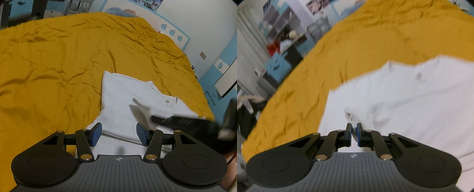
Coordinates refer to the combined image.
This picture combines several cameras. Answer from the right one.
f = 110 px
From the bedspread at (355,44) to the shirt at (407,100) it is 19.2 inches.
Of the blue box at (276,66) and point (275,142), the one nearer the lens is point (275,142).
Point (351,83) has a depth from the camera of 13.5 inches.
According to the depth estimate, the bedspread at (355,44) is 22.7 inches from the camera.
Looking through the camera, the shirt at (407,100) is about 8.6 inches away.
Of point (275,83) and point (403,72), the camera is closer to point (403,72).
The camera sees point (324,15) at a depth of 60.0 inches.
